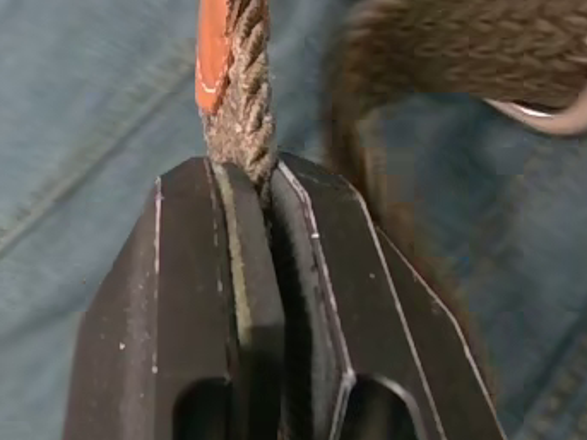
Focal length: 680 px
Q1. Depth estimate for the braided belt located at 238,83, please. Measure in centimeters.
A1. 8.9 cm.

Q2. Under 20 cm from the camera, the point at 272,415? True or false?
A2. True.

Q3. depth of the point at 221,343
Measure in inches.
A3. 2.4 in.

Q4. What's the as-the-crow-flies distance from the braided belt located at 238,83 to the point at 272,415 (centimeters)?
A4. 4.3 cm.

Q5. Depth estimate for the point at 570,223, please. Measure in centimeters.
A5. 13.6 cm.

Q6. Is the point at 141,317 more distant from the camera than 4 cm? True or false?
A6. True.

